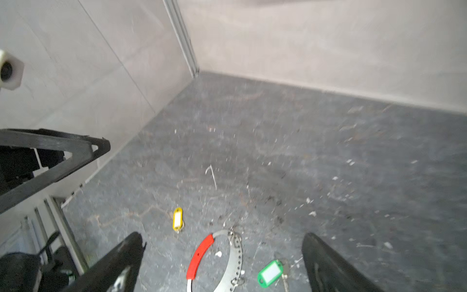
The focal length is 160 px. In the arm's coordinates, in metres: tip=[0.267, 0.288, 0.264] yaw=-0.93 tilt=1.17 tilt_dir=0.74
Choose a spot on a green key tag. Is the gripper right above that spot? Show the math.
Green key tag: at (271, 272)
Where the gripper would land: (255, 273)
Offset right in the image ~ 0.028 m
Offset up in the image ~ 0.001 m
Image right, in the arm's axes = (cos(yaw), sin(yaw)) = (cos(-0.93), sin(-0.93)) = (0.598, -0.802)
Image up, in the arm's axes = (-sin(yaw), cos(yaw)) = (0.802, 0.598)
Move = offset right * image right + offset up * image up = 0.028 * (0.598, -0.802) + 0.001 * (0.802, 0.598) = (0.018, -0.022) m
New position = tip + move = (0.267, 0.288) + (0.018, -0.022) = (0.285, 0.266) m
Distance to move = sqrt(0.018**2 + (-0.022)**2) = 0.028 m
Lined up (within 0.02 m)? 0.028 >= 0.02, so no
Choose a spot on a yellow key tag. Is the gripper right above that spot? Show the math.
Yellow key tag: at (179, 224)
Where the gripper would land: (255, 273)
Offset right in the image ~ -0.159 m
Offset up in the image ~ 0.088 m
Image right, in the arm's axes = (cos(yaw), sin(yaw)) = (cos(-0.93), sin(-0.93)) = (0.598, -0.802)
Image up, in the arm's axes = (-sin(yaw), cos(yaw)) = (0.802, 0.598)
Move = offset right * image right + offset up * image up = -0.159 * (0.598, -0.802) + 0.088 * (0.802, 0.598) = (-0.025, 0.180) m
New position = tip + move = (0.267, 0.288) + (-0.025, 0.180) = (0.242, 0.468) m
Distance to move = sqrt((-0.025)**2 + 0.180**2) = 0.182 m
Lined up (within 0.02 m)? 0.182 >= 0.02, so no
